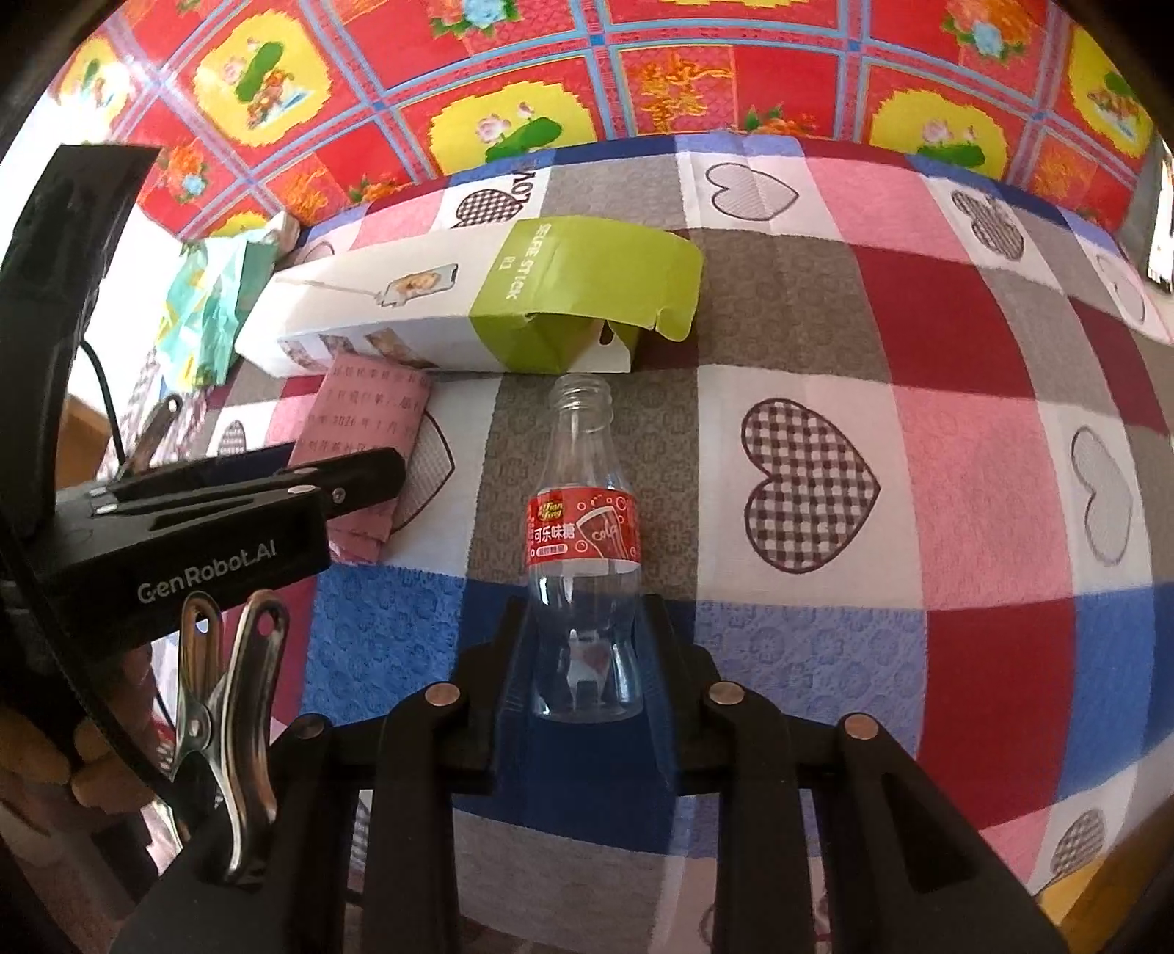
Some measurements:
Say someone nudges the pink paper @ (368, 402) straight toward the middle of the picture. Would it slide right or left?
Right

Where would you grab the pink paper @ (368, 402), its right or left side, to pull it out toward the nearest side edge of the image?
Left

